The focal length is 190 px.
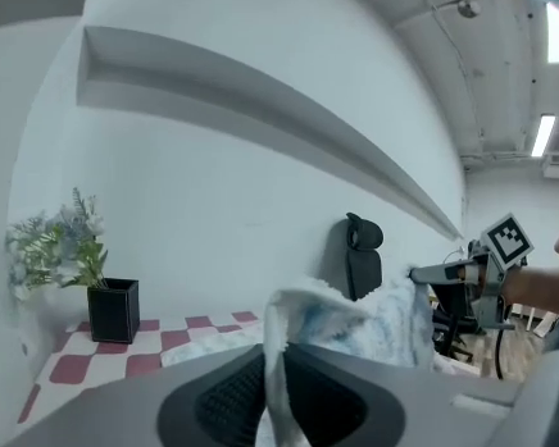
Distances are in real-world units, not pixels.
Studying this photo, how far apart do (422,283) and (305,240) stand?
0.548 meters

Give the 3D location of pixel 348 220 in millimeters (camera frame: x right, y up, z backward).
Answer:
(344, 17, -948)

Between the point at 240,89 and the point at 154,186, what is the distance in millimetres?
412

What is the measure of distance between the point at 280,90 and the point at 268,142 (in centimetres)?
18.5

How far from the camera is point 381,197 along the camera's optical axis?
3.772ft

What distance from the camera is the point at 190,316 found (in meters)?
0.468

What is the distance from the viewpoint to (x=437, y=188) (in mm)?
1484

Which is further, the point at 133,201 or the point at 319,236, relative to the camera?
the point at 319,236

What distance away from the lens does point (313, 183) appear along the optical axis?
81.2 cm

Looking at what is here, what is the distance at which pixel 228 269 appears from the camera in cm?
59.8

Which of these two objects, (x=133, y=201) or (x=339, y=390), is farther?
(x=133, y=201)

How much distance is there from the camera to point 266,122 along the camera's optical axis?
0.685 metres

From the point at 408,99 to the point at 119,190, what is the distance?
1.694 m

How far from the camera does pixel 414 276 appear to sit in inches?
10.18

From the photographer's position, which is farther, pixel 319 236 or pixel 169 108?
pixel 319 236

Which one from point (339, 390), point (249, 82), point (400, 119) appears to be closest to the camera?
point (339, 390)

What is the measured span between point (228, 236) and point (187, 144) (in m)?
0.311

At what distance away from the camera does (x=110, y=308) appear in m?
0.277

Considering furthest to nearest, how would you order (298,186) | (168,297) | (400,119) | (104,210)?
(400,119)
(298,186)
(168,297)
(104,210)

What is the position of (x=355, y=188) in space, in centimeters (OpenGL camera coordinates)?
(40.0, 18.8, -98.8)

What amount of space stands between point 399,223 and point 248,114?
1.258 m

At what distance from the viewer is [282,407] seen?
79 millimetres

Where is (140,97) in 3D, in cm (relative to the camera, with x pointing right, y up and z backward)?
(-39.7, 38.1, -44.7)
